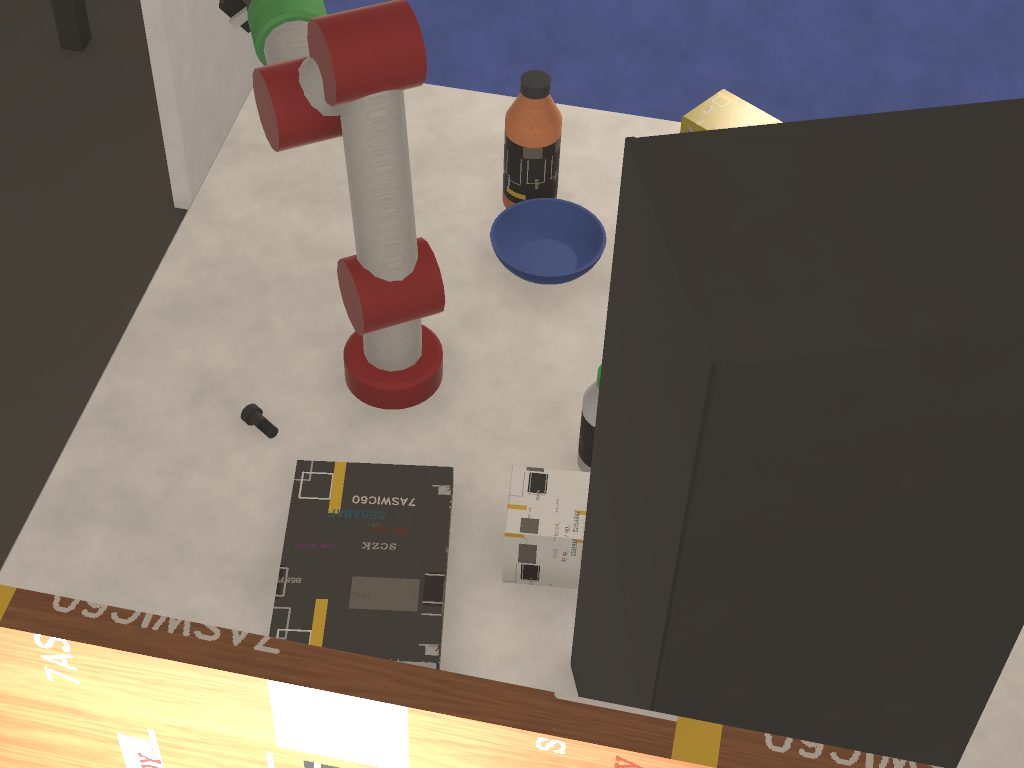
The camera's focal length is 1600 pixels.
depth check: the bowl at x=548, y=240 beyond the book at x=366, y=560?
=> yes
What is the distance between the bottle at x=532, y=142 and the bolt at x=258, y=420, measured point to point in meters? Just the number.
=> 0.39
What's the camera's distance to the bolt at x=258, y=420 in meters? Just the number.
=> 1.44
